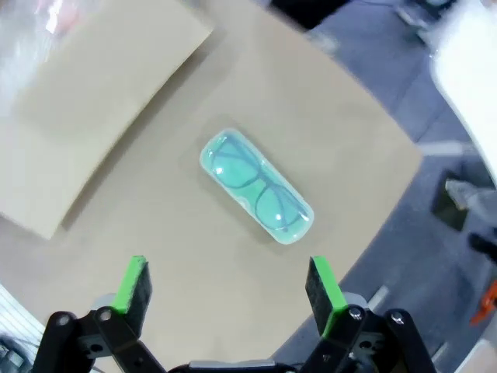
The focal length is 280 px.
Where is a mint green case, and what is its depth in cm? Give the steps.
Pixel: (258, 189)
Endpoints: (210, 139), (304, 233)
Size in the image = sqrt((304 - 210)^2 + (233 - 139)^2) = 133 px
True size: about 16.1 cm
Depth = focal length * true size / size in the image = 280 * 16.1 / 133 = 33.9 cm
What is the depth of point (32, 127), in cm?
23.3
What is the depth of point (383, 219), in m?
0.391
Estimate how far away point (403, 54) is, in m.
1.314
